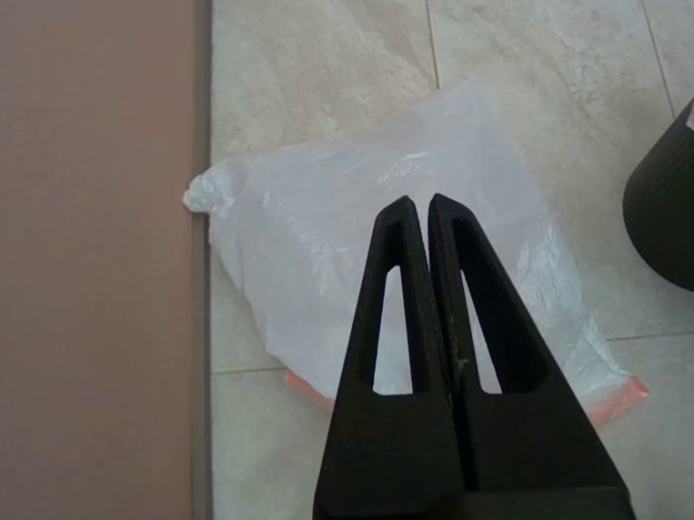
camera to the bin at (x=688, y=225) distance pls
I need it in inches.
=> approx. 22.7 in
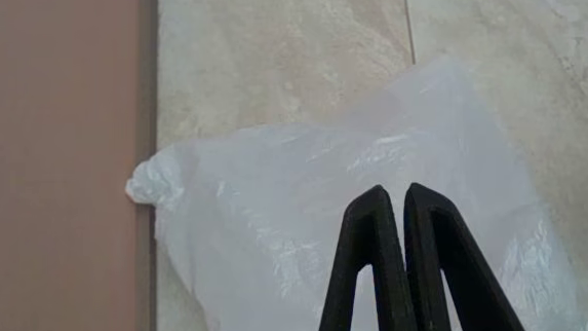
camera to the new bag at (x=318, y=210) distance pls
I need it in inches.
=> approx. 23.0 in
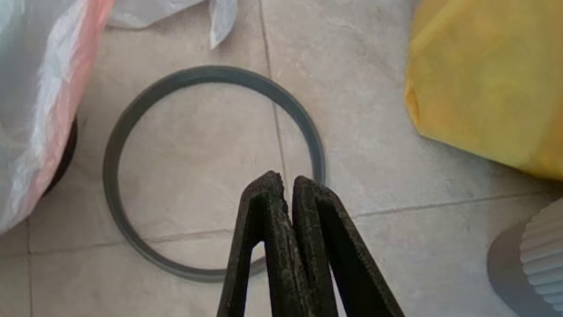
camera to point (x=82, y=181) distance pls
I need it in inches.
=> approx. 26.5 in
